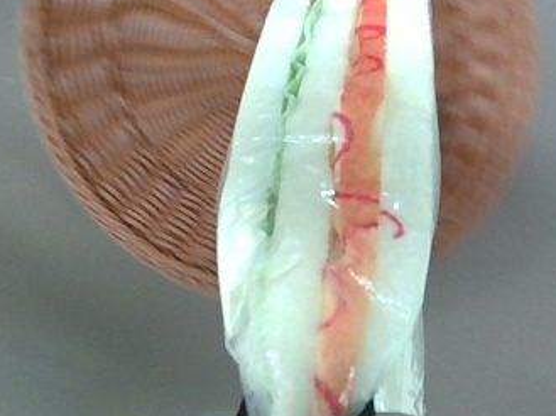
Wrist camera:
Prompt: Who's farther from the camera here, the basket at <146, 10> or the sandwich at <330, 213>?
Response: It would be the basket.

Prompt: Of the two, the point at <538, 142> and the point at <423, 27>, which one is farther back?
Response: The more distant is the point at <538, 142>.

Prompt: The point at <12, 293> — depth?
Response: Somewhere near 518 millimetres.

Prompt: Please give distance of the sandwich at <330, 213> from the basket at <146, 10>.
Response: Somewhere around 313 millimetres.

